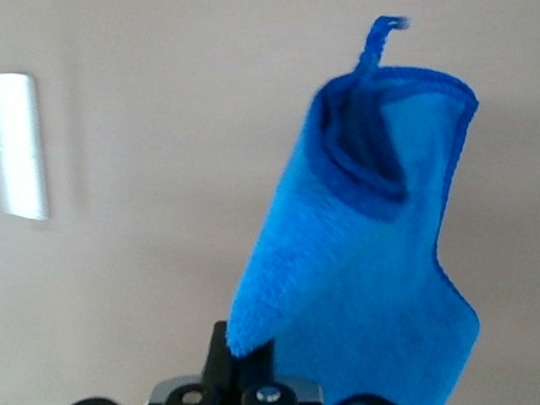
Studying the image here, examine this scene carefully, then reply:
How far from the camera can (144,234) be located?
741 millimetres

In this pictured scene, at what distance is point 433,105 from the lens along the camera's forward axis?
157 mm

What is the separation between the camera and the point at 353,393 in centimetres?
14.6

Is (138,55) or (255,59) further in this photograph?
(138,55)

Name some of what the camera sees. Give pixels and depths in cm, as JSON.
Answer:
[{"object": "towel", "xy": [368, 251], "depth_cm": 14.6}]

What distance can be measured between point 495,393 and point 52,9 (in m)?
0.740

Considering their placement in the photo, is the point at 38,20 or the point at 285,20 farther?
the point at 38,20

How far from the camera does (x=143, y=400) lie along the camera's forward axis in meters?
0.831

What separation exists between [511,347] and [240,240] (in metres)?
0.298

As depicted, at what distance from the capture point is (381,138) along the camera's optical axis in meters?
0.153

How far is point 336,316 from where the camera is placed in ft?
0.474

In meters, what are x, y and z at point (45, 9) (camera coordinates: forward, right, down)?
(0.789, -0.333, -0.287)

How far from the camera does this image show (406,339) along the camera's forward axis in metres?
0.151

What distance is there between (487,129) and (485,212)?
0.067 m

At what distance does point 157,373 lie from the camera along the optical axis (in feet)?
2.592

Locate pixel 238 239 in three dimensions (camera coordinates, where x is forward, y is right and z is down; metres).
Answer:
(0.622, -0.035, 0.040)

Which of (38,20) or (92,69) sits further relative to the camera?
(38,20)

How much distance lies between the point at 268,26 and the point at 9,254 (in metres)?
0.762
